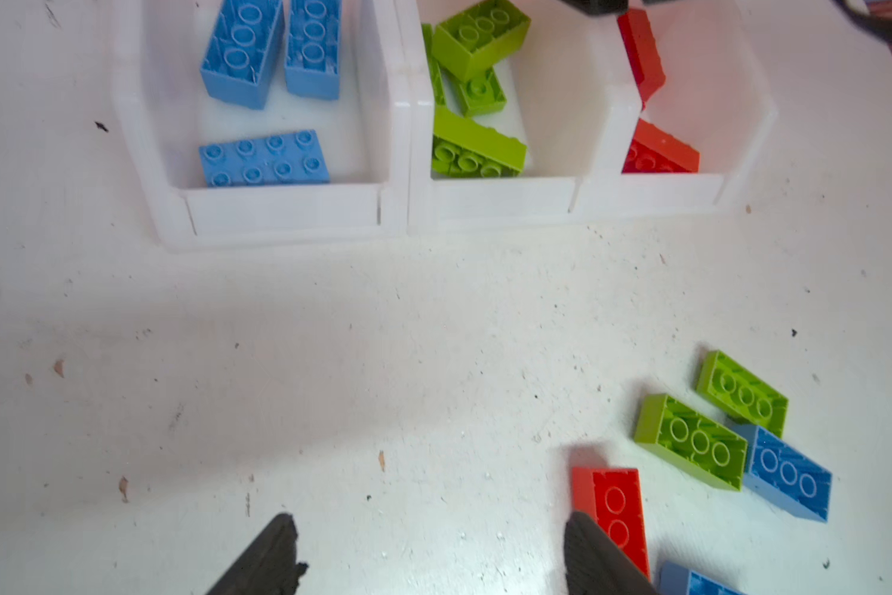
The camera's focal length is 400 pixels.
Horizontally, the blue brick located at (x=242, y=55) falls on this side of the gripper in the photo: left
the on-screen vertical direction for getting the blue brick located at (x=242, y=55) to the green brick located at (x=675, y=431) is down
Left/right direction to push the blue brick located at (x=242, y=55) to the green brick located at (x=675, y=431): right.
The vertical direction in the picture that takes the red lego located at (x=603, y=491) to the blue brick located at (x=242, y=55) is up.
